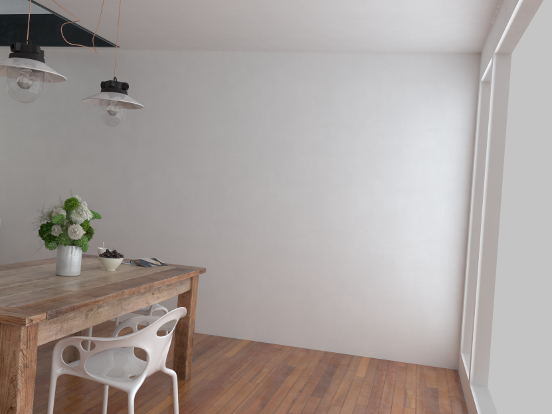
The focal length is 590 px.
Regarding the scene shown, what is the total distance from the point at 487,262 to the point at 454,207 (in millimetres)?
1050

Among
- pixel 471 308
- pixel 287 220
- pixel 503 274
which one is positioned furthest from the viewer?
pixel 503 274

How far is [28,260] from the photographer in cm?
564

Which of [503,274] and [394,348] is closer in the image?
[394,348]

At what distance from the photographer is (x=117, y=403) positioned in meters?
3.40

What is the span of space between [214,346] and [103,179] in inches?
74.2

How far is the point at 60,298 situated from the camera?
2.59 metres

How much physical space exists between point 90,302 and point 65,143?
3.35 m

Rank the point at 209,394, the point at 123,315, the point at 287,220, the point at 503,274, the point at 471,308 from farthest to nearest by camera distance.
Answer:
1. the point at 503,274
2. the point at 123,315
3. the point at 287,220
4. the point at 471,308
5. the point at 209,394

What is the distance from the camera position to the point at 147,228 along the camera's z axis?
5.34 m

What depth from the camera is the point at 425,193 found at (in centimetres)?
477

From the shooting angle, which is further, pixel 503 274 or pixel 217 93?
pixel 503 274

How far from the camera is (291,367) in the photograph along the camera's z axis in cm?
440

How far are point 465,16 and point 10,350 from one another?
10.7 ft

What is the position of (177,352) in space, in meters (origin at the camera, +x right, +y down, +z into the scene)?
(-0.65, 0.96, 3.92)

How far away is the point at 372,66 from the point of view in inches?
192

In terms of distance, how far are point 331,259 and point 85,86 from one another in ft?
9.23

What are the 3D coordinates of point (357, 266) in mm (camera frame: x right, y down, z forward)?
(669, 493, 4899)

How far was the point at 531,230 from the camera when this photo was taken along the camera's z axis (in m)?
5.90

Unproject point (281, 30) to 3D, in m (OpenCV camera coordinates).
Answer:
(0.04, -1.33, 4.41)

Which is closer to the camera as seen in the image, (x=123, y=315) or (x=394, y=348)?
(x=394, y=348)

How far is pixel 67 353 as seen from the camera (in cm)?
430

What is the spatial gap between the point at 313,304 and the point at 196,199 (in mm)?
1371
